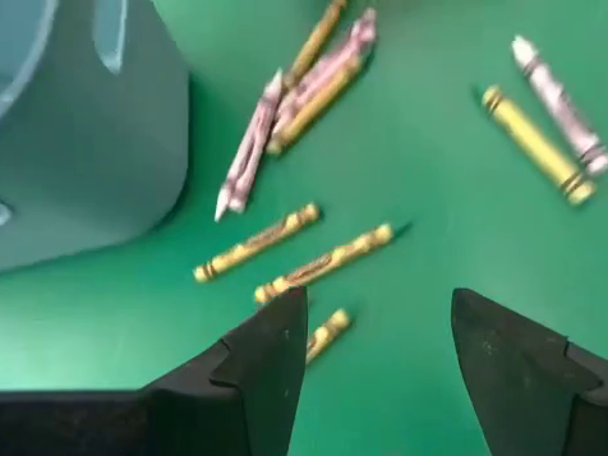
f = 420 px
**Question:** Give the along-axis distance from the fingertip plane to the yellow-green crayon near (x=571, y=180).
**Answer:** 10 cm in the pointing direction.

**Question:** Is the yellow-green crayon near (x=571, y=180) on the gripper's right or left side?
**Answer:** It's right for the yellow-green crayon near (x=571, y=180).

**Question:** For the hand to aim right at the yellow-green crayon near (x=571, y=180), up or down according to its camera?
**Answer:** Move up in the image.

